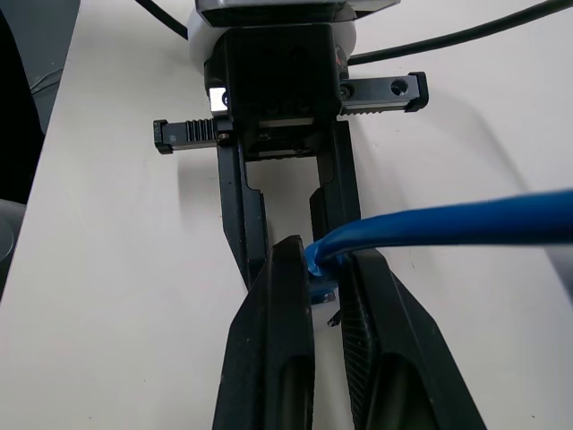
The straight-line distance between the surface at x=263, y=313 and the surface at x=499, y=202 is 4 centimetres.
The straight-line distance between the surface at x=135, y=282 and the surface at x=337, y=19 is 14 centimetres.
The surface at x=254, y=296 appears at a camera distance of 7 centimetres.
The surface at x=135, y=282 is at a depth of 16 centimetres.
